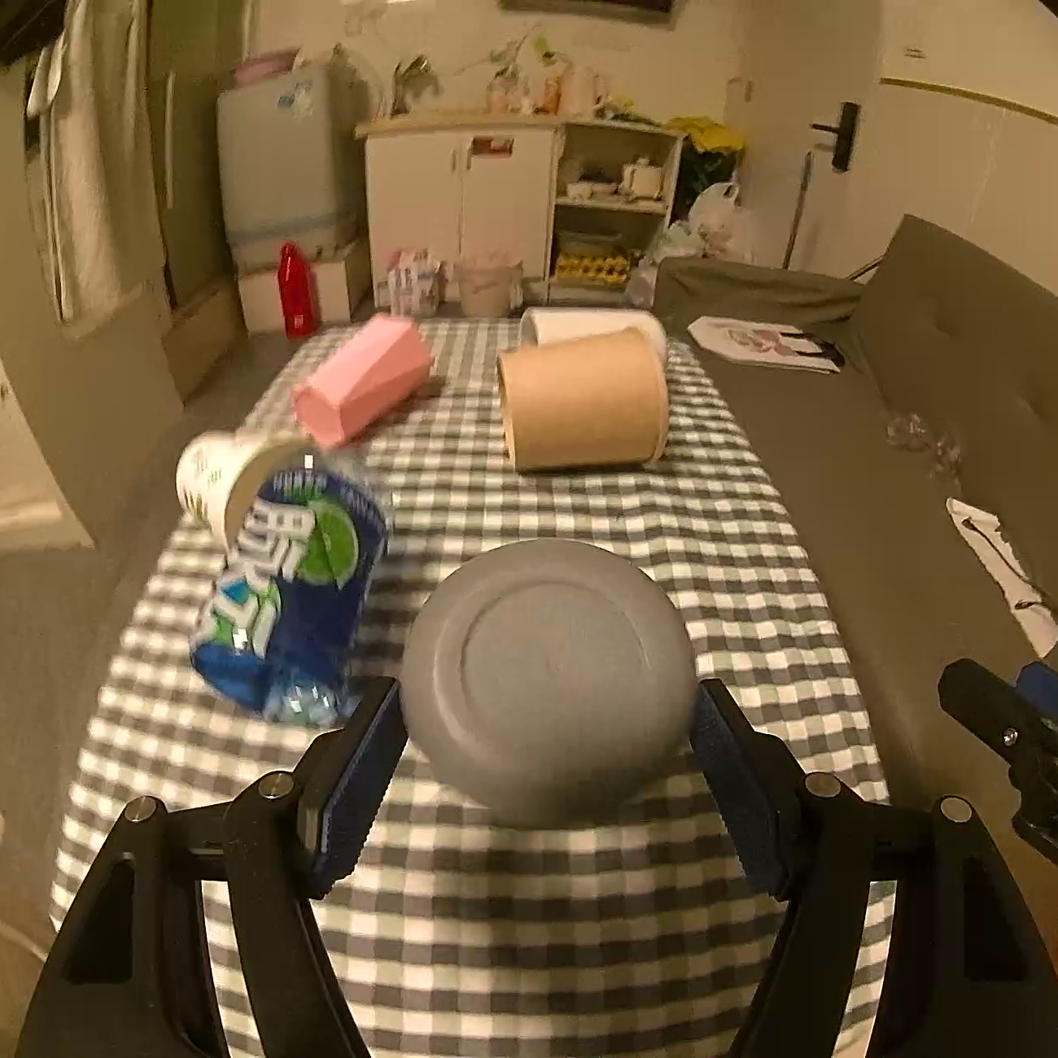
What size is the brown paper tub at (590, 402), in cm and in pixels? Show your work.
Real size: about 9.2 cm
Edges: (501, 411), (666, 392)
Size in the image = sqrt((666 - 501)^2 + (411 - 392)^2) = 166 px
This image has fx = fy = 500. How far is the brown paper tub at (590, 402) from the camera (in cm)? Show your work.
Distance = focal length * real size / size in the image = 500 * 9.2 / 166 = 27.7 cm
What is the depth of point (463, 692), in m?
0.095
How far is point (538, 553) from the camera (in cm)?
11.4
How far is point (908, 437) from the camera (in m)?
0.731
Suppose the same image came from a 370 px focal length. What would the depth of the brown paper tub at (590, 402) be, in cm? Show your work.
Distance = focal length * real size / size in the image = 370 * 9.2 / 166 = 20.5 cm
